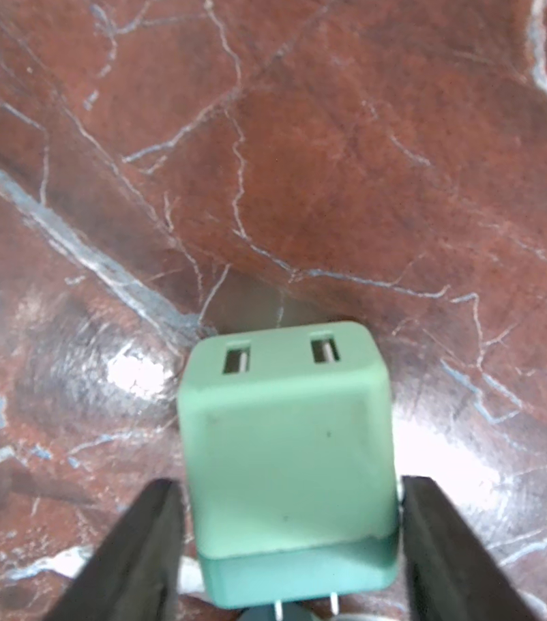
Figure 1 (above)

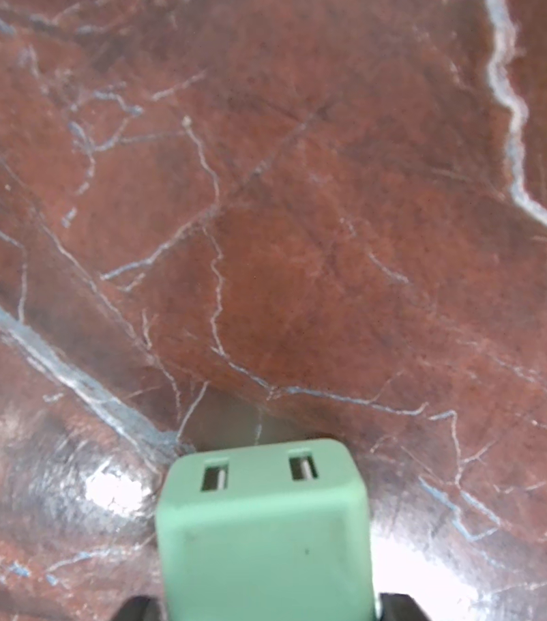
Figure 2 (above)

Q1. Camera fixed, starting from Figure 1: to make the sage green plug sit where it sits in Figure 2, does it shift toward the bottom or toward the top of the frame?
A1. Toward the bottom.

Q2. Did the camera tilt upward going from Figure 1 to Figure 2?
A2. Yes.

